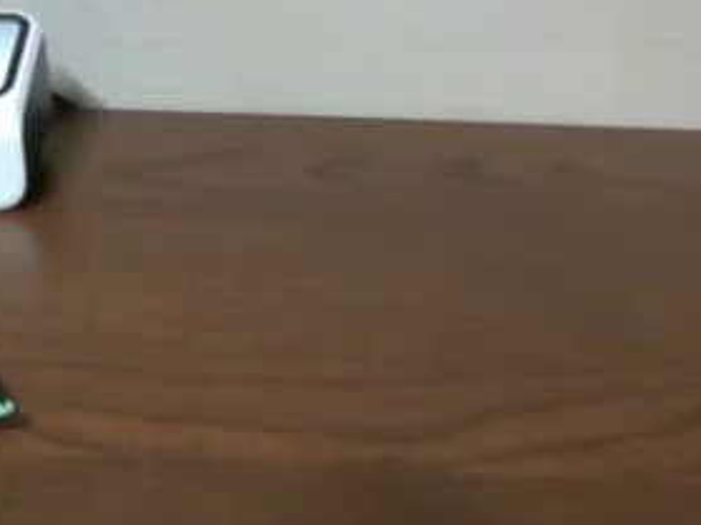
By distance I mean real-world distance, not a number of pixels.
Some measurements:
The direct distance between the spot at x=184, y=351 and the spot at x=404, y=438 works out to 11.0 cm.
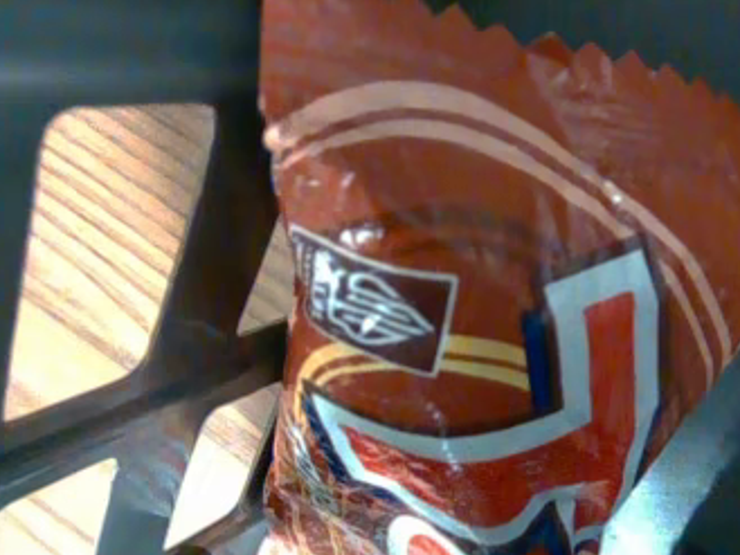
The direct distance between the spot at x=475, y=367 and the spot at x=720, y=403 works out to 4.4 cm.
